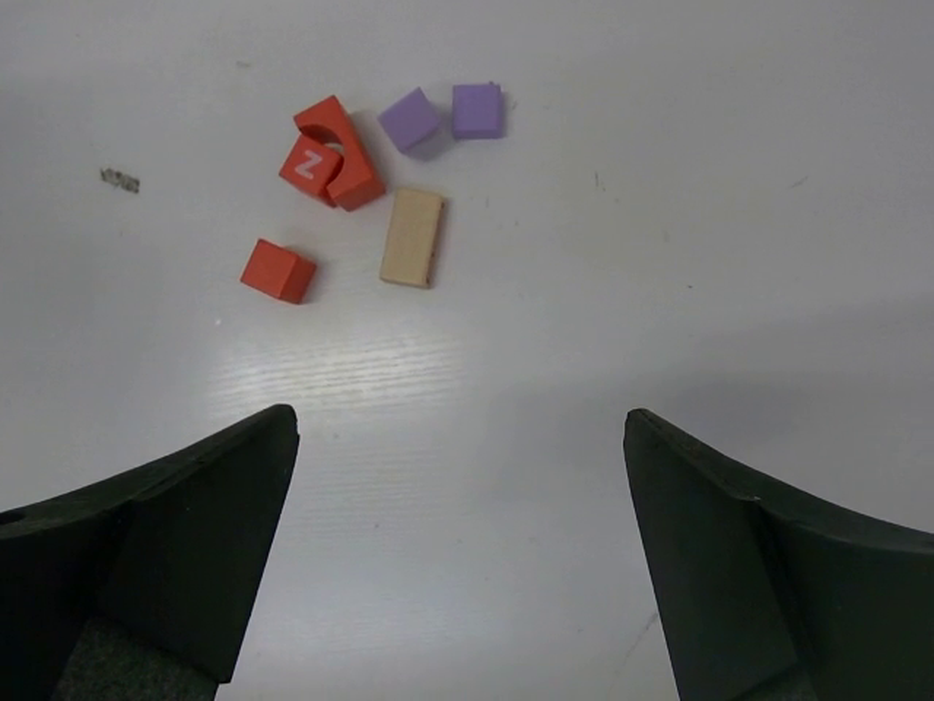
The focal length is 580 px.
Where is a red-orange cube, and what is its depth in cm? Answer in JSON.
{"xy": [278, 270], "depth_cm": 34.6}
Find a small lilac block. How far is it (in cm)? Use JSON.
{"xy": [413, 117], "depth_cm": 33.1}
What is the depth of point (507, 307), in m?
0.363
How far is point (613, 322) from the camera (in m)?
0.357
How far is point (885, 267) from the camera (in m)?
0.344
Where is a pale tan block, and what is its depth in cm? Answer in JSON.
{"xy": [406, 259], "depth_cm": 35.5}
